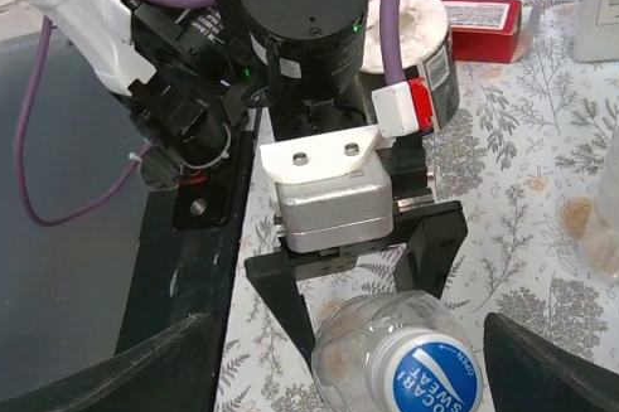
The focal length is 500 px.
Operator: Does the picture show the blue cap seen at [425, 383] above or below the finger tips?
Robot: below
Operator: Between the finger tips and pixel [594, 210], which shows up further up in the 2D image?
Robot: pixel [594, 210]
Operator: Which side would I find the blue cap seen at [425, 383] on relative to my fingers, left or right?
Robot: right
